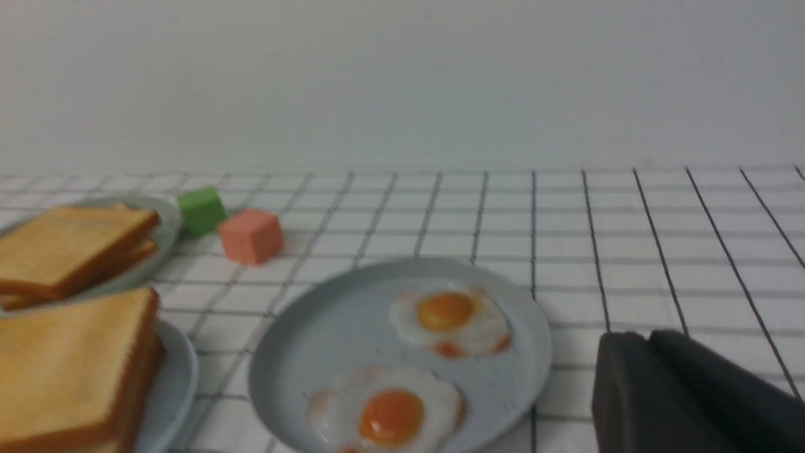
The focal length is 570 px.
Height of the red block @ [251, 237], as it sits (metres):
0.032
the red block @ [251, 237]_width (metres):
0.051
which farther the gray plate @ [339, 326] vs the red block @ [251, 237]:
red block
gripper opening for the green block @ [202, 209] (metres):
0.036
